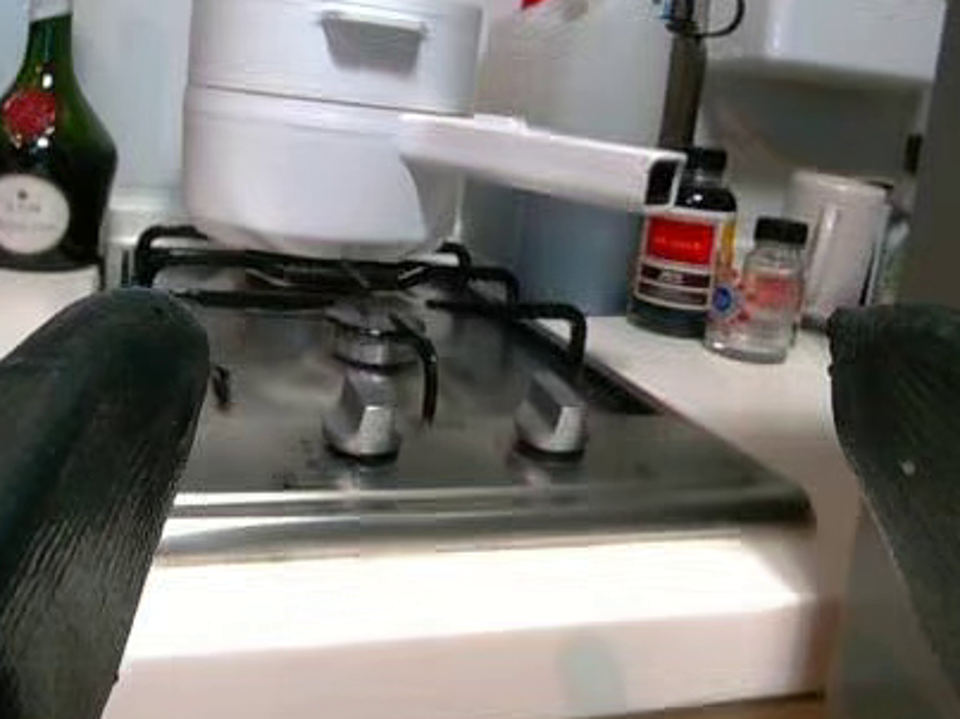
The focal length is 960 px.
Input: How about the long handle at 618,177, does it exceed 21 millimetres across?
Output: Yes.
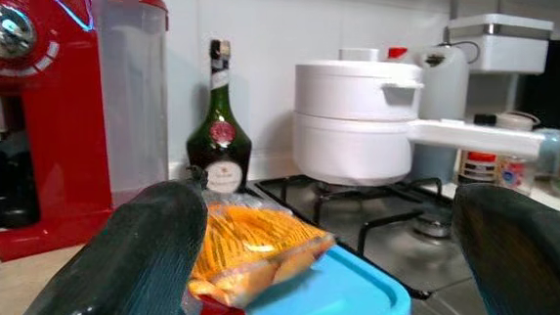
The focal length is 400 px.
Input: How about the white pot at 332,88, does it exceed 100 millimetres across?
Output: No.
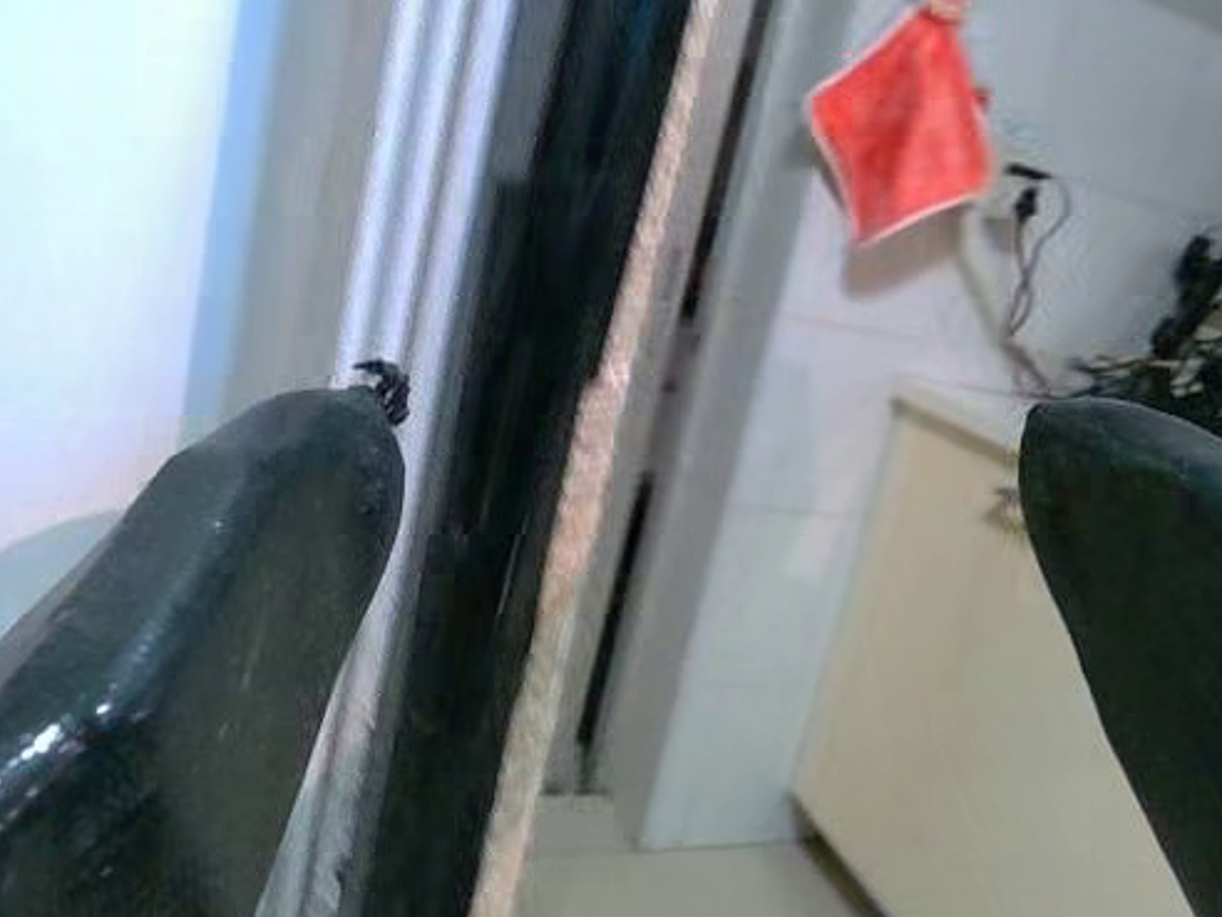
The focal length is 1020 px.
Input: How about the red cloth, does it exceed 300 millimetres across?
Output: No.
